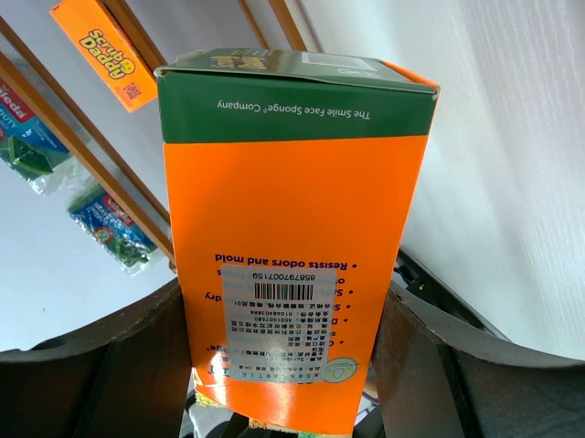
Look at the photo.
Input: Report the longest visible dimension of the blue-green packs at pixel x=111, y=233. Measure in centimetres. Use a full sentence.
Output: At full length, the blue-green packs at pixel x=111, y=233 measure close to 12.6 cm.
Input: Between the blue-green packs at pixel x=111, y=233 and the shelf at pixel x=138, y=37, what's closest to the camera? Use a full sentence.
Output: Of the blue-green packs at pixel x=111, y=233 and the shelf at pixel x=138, y=37, nearest the camera position is the shelf.
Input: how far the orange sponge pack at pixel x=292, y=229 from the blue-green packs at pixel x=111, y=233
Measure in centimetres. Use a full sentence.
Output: The segment joining the orange sponge pack at pixel x=292, y=229 and the blue-green packs at pixel x=111, y=233 has a length of 45.2 cm.
